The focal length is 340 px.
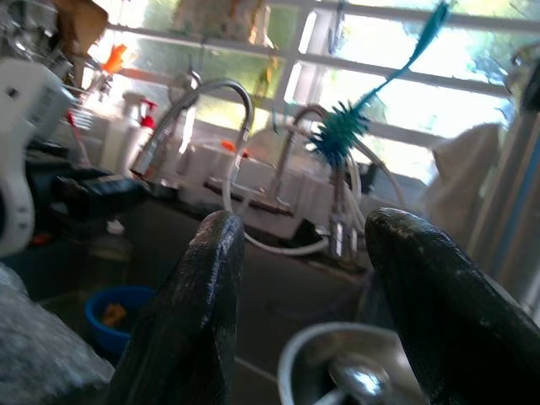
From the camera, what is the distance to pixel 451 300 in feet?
0.20

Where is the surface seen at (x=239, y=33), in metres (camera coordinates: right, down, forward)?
(-0.066, -0.354, 0.721)

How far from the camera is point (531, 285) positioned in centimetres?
25.5

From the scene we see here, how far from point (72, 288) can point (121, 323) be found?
14.7cm

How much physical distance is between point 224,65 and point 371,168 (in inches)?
15.42

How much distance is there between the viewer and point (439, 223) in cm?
42.6

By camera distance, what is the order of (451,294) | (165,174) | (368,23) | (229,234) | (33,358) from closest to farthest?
(451,294) < (229,234) < (33,358) < (368,23) < (165,174)

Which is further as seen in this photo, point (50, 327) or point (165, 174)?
point (165, 174)

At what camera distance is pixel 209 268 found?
0.217 ft

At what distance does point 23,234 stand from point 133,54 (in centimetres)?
78.4

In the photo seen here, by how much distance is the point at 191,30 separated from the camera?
76.5 centimetres

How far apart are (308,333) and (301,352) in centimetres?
1.9

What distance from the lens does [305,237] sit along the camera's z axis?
24.44 inches

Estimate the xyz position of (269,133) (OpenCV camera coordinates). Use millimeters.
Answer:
(-1, -122, 645)

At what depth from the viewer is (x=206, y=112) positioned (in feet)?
2.55

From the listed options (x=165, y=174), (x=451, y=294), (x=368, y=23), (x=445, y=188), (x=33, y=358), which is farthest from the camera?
(x=165, y=174)

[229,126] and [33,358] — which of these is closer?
[33,358]

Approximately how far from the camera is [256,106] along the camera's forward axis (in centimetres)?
70.1

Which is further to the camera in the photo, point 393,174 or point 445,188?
point 393,174

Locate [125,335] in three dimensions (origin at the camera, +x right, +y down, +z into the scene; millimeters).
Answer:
(-231, 222, 530)

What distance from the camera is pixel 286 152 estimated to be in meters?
0.62

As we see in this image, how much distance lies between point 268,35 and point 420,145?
0.39m

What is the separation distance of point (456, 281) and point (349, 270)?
1.728ft
